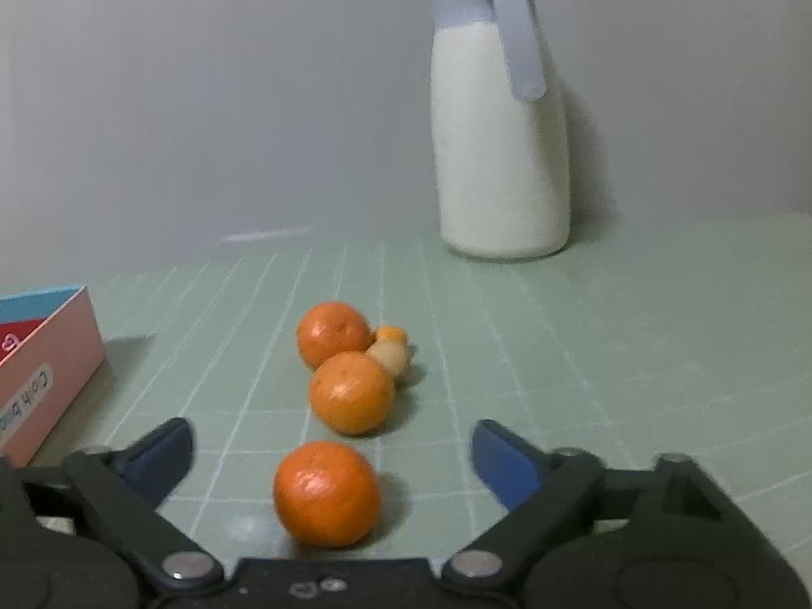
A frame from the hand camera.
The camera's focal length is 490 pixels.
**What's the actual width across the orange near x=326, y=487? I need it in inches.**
1.5

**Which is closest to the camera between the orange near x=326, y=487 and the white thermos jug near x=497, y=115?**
orange

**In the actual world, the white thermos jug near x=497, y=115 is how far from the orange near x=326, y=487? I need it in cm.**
34.3

